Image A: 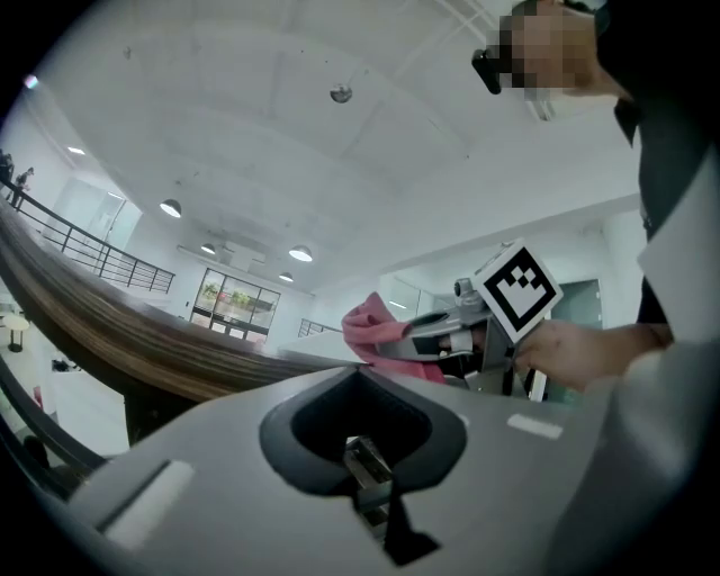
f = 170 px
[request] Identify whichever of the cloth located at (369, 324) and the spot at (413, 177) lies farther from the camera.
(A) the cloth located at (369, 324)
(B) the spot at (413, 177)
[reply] (B) the spot at (413, 177)
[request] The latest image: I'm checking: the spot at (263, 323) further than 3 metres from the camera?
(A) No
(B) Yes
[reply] (B) Yes
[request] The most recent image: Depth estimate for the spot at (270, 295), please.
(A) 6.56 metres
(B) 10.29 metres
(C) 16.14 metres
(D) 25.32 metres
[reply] (A) 6.56 metres
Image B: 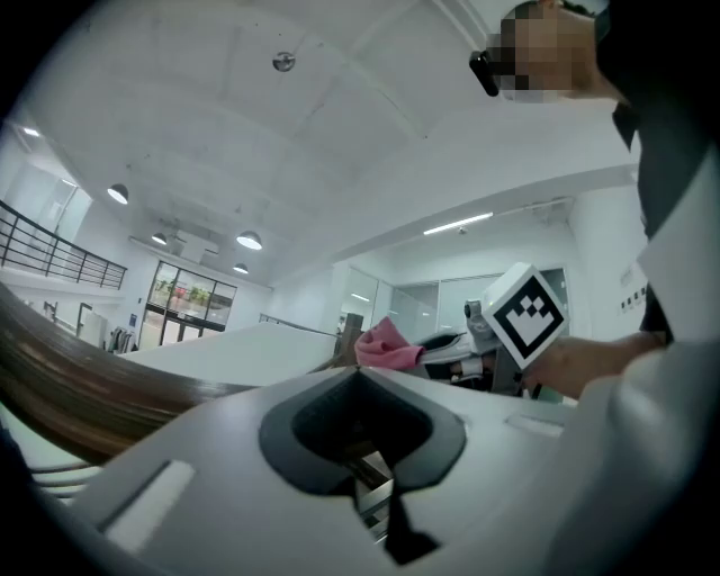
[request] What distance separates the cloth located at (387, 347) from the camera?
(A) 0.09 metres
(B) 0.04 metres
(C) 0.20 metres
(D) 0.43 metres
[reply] (C) 0.20 metres
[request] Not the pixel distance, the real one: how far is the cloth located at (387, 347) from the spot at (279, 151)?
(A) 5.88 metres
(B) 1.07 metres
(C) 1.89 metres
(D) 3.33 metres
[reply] (D) 3.33 metres
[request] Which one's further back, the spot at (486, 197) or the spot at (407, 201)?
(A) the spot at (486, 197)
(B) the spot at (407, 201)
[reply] (B) the spot at (407, 201)
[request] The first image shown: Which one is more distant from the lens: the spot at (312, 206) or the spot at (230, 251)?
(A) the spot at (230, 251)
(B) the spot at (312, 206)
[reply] (A) the spot at (230, 251)
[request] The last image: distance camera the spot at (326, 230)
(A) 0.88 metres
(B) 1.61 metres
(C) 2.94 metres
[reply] (C) 2.94 metres
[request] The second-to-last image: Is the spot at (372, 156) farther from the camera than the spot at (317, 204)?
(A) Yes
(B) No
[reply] (B) No
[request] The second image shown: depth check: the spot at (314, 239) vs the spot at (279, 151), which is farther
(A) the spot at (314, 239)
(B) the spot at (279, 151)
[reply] (A) the spot at (314, 239)
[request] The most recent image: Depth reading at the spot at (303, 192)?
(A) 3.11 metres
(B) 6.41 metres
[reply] (A) 3.11 metres
